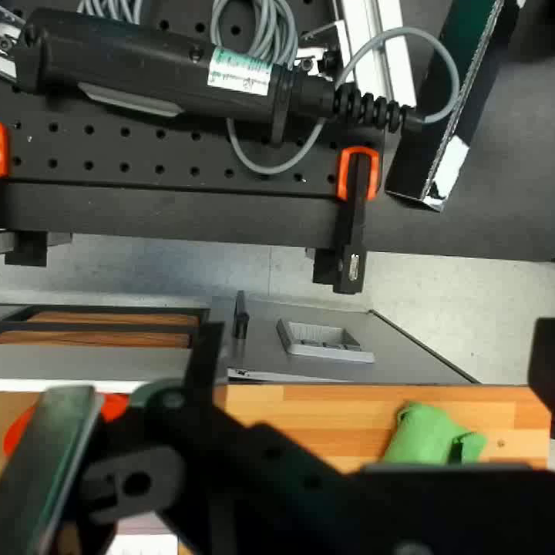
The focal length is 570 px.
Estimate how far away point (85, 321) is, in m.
1.039
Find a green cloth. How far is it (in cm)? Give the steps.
Position in the image: (431, 440)
Edges: (395, 432), (481, 435)
Apparent size = √((481 − 395)² + (435 − 432)²) = 86 px
Physical size ≈ 9.5 cm
Depth = focal length × physical size ÷ apparent size = 570 × 9.5 ÷ 86 = 63.0 cm
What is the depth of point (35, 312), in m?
1.123
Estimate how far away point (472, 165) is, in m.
0.459
